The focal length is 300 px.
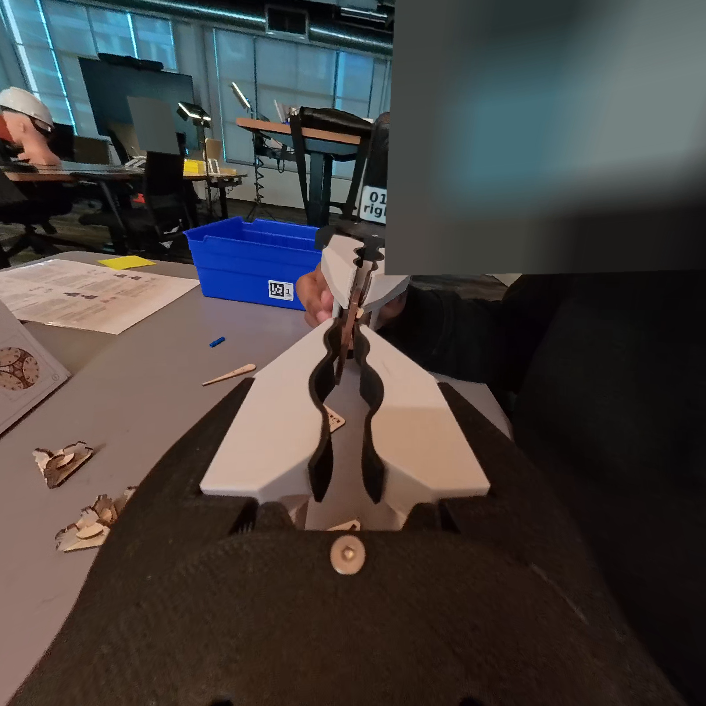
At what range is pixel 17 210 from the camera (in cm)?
190.2

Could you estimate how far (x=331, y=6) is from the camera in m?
4.173

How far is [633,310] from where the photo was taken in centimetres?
20.1

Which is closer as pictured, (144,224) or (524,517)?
(524,517)

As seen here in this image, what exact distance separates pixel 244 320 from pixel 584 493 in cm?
42.6

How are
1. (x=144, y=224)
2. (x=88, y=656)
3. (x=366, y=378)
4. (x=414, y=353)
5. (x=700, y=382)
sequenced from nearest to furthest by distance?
(x=88, y=656) → (x=366, y=378) → (x=700, y=382) → (x=414, y=353) → (x=144, y=224)

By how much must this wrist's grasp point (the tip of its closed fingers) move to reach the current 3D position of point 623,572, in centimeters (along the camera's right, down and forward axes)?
(15.2, 13.8, 1.4)

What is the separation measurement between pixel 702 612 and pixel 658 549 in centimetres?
2.5

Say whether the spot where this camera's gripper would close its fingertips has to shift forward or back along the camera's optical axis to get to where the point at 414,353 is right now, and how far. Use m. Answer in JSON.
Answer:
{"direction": "forward", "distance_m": 0.223}

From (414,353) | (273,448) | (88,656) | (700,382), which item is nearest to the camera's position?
(88,656)

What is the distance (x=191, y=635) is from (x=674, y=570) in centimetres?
22.1

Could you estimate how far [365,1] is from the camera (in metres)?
3.695

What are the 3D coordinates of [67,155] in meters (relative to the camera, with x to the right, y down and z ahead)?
(-3.558, -2.455, 3.687)

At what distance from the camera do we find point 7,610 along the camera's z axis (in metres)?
0.148

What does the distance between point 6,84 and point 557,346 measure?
796.0 centimetres

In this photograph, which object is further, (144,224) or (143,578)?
(144,224)

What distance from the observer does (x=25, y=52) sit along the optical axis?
177.63 inches

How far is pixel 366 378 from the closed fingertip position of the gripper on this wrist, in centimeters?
5.2

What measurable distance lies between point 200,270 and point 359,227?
326 millimetres

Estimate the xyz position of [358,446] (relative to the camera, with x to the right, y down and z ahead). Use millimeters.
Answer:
(5, 84, 267)

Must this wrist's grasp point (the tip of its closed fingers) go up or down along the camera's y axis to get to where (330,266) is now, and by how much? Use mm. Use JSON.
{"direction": "up", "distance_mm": 38}

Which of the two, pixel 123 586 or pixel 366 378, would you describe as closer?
pixel 123 586

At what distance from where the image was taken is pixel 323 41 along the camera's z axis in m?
4.647

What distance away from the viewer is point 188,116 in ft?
9.744

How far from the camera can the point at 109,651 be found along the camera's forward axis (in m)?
0.040

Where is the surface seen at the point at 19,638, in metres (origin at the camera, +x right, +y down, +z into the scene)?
(-0.158, 0.136, 0.141)

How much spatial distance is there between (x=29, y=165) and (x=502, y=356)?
2572mm
